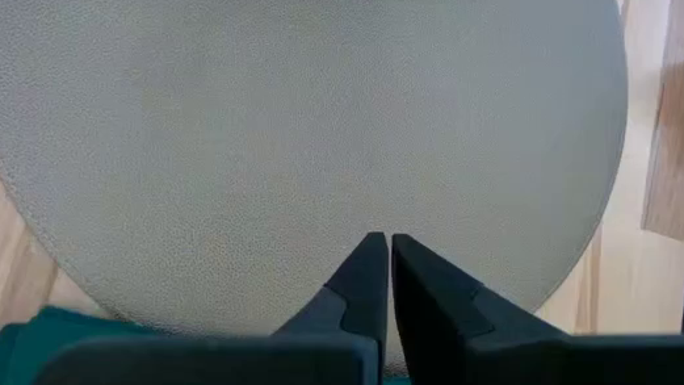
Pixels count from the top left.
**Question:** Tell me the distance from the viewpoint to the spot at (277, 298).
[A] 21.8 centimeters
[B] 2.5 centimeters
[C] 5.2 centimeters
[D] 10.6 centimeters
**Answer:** A

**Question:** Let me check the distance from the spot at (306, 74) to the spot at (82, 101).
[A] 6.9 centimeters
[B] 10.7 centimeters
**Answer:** B

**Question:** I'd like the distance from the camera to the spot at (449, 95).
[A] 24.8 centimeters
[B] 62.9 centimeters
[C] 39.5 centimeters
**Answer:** A

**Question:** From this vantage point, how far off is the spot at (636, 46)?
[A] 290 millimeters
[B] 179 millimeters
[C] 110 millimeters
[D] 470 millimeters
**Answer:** A

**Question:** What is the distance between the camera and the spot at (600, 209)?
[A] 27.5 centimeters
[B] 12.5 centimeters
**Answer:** A

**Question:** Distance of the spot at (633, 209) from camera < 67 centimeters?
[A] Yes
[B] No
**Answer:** A

